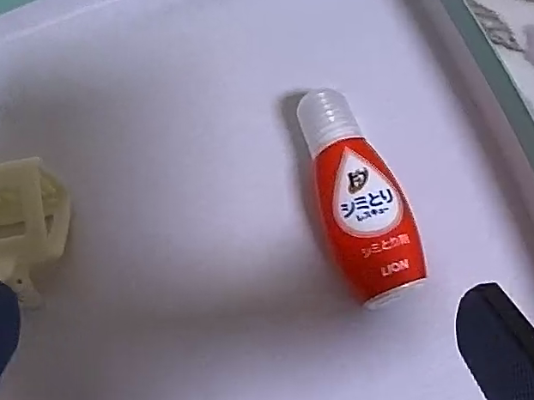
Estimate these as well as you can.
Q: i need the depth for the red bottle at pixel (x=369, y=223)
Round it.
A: Roughly 6 inches.
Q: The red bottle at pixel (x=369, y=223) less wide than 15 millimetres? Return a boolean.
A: False
